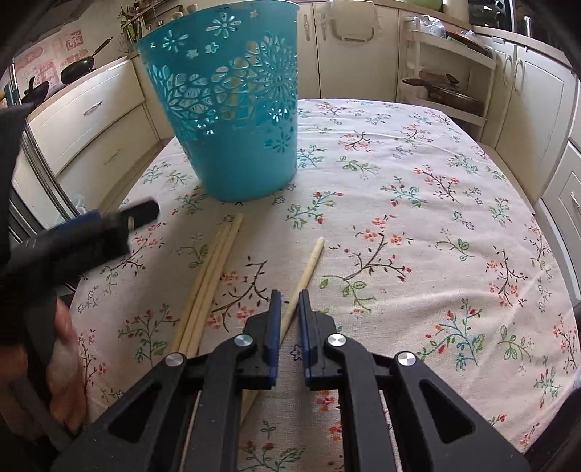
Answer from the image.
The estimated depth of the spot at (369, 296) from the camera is 12.4 centimetres.
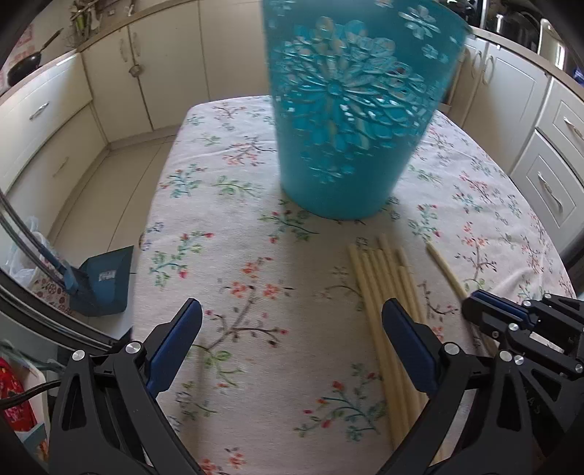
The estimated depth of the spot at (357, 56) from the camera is 7.0 centimetres.
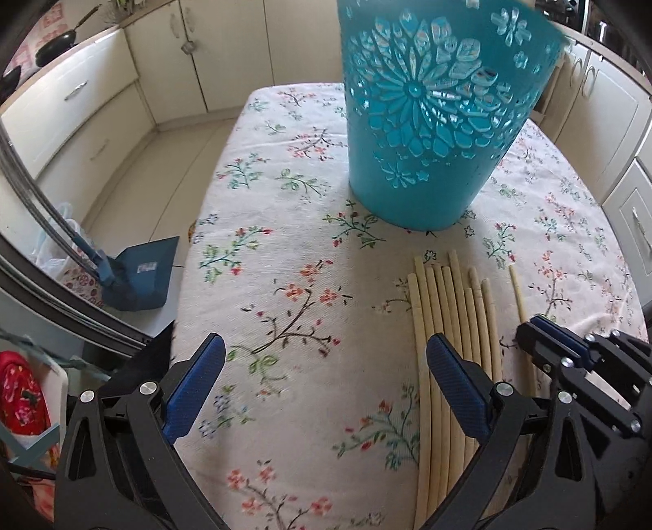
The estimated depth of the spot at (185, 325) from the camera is 13.1 centimetres.
